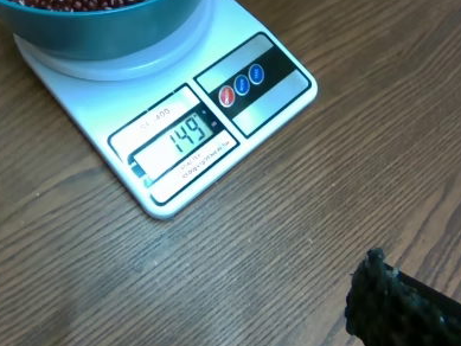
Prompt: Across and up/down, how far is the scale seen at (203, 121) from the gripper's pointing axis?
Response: The in-plane displacement from the gripper axis to the scale seen at (203, 121) amounts to 1.9 cm right and 2.8 cm down.

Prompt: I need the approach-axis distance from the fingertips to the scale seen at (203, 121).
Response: About 16.3 cm, forward only.

